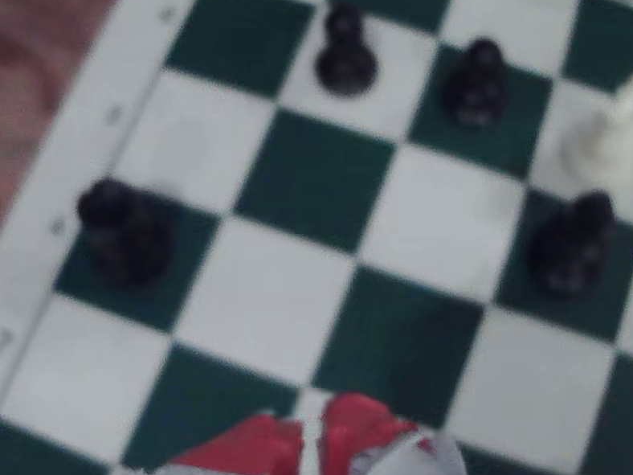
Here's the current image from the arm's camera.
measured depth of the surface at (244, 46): 27 cm
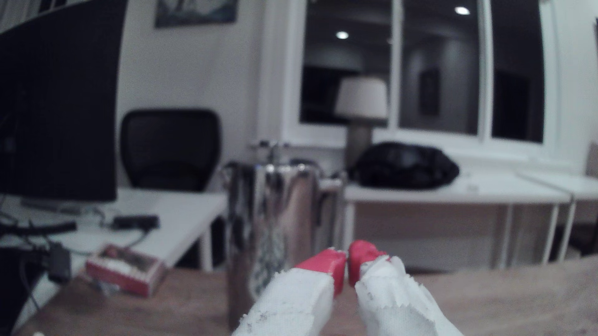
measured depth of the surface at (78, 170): 59 cm
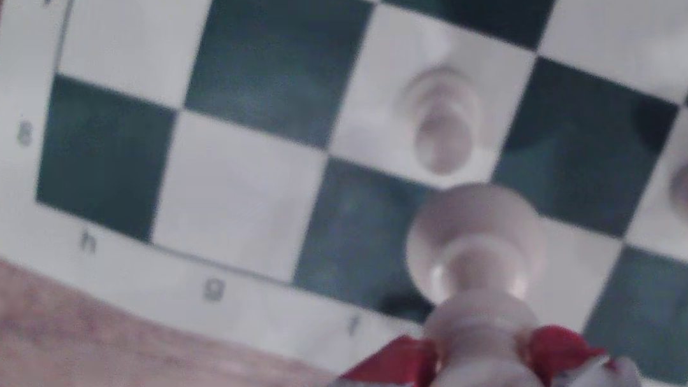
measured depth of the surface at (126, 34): 17 cm
